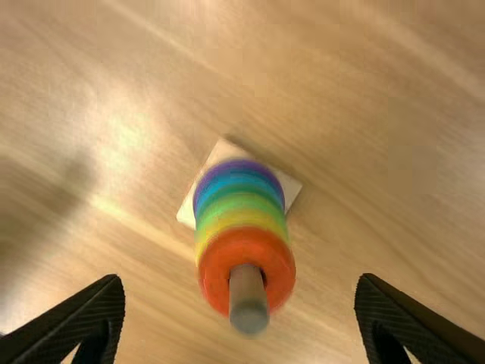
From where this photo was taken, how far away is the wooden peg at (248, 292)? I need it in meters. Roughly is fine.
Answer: I'd estimate 0.11 meters.
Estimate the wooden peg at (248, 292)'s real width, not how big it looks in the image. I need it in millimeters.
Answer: Best guess: 13 millimeters.
